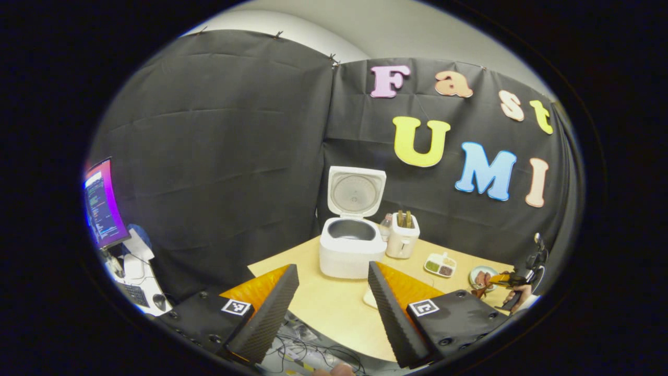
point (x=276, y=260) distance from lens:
69 centimeters
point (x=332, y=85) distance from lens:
117 centimeters
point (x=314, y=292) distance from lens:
52 centimeters
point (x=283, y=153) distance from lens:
101 centimeters
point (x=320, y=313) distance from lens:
42 centimeters
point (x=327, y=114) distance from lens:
122 centimeters
